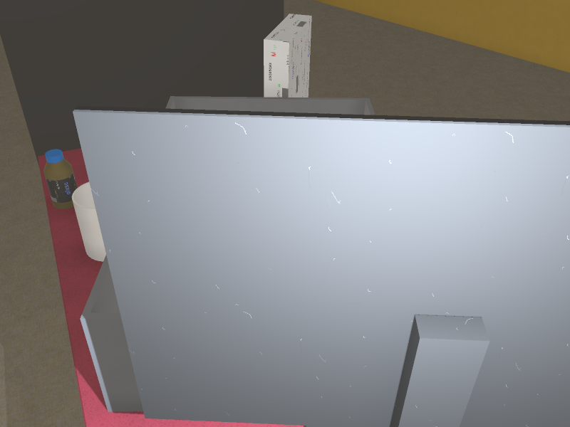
Query: What's the camera's distance to the bottle seen at (60, 179) (centimetres)? Roughly is fine.
Result: approximately 100 centimeters
Query: What's the camera's distance to the surface at (524, 155) (centimetres)? Roughly is fine.
Result: approximately 35 centimeters
Query: What's the camera's distance to the surface at (86, 231) (centimetres)? Roughly is fine.
Result: approximately 88 centimeters
Query: What's the camera's distance to the surface at (246, 393) (centimetres)? Roughly is fine.
Result: approximately 51 centimeters
Query: What's the camera's distance to the surface at (193, 351) (centimetres)? Roughly is fine.
Result: approximately 48 centimeters
Query: What's the camera's distance to the surface at (307, 78) (centimetres)? Roughly is fine.
Result: approximately 123 centimeters
Query: Estimate the depth separation of the surface at (499, 372) relative to the surface at (164, 186). (in centimetres) Roughly is fine.
Result: approximately 10 centimeters
Query: Please give distance of the surface at (307, 78) from the bottle seen at (60, 179). (in centimetres) Roughly is fine.
Result: approximately 58 centimeters
